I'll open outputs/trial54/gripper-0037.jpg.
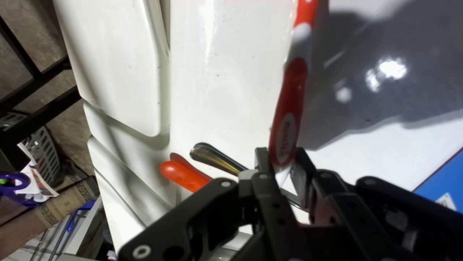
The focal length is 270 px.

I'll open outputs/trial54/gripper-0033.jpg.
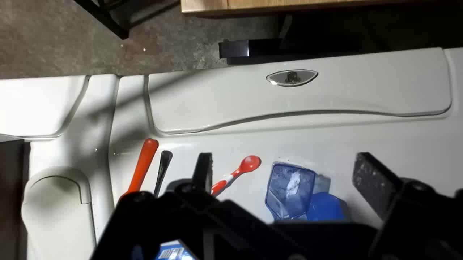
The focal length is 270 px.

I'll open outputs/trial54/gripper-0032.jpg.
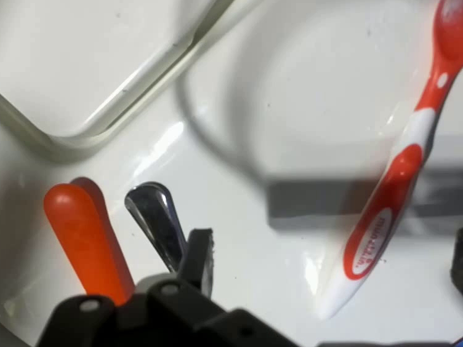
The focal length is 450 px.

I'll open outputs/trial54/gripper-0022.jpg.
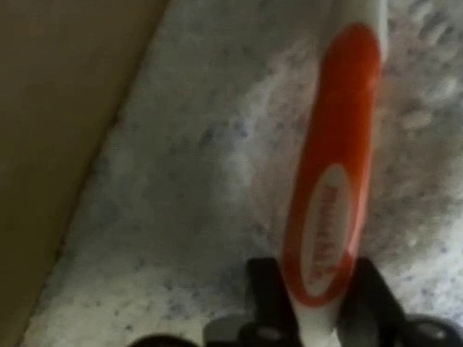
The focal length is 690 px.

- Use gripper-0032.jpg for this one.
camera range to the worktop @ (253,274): 21.9 centimetres.
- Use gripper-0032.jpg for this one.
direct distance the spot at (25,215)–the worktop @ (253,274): 11.5 centimetres.
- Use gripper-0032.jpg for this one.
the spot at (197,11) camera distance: 19.3 centimetres.
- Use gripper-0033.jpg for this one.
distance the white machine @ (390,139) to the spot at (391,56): 15.1 centimetres.
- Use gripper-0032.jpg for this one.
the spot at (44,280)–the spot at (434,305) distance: 19.5 centimetres.
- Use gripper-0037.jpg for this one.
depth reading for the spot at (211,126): 18.8 centimetres.
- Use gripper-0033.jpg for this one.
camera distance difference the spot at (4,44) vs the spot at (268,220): 89.6 centimetres.
